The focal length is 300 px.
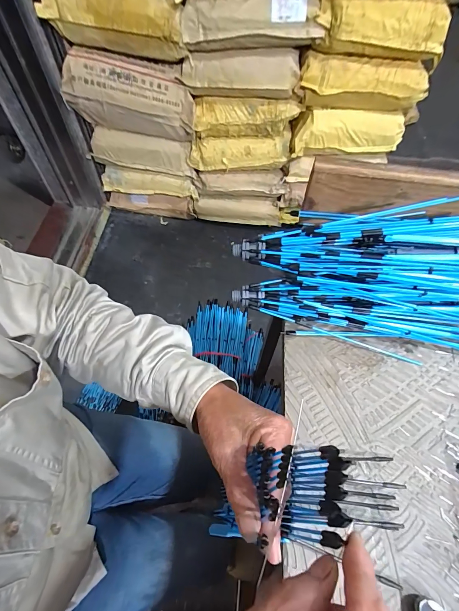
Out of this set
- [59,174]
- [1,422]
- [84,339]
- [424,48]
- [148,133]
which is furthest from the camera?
[59,174]

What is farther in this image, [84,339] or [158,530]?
[158,530]

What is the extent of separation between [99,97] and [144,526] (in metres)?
1.318

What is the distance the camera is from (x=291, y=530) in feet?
0.613

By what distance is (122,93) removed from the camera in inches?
45.36

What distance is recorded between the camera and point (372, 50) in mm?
1057

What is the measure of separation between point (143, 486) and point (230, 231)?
1.233 metres

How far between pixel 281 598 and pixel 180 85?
4.462 ft

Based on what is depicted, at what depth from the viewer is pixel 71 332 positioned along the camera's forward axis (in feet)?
0.961

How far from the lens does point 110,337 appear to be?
0.935 ft

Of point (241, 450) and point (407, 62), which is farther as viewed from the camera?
point (407, 62)

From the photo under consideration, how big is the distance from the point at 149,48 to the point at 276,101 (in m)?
0.436

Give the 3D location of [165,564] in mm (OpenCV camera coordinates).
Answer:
(-94, 378, 371)

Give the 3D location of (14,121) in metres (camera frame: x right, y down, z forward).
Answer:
(-0.827, -0.677, 1.284)

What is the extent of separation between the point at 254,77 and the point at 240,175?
31.7cm

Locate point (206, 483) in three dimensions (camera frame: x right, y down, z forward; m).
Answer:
(-0.041, 0.319, 0.474)

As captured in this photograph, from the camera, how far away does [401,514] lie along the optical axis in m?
0.244

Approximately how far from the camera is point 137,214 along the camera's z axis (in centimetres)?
153.8

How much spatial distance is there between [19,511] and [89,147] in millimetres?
1414

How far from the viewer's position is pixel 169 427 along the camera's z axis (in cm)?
53.3

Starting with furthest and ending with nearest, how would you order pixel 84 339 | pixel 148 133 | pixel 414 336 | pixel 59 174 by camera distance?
pixel 59 174 > pixel 148 133 > pixel 414 336 > pixel 84 339

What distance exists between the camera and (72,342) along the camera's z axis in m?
0.292

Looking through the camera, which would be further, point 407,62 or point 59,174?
point 59,174
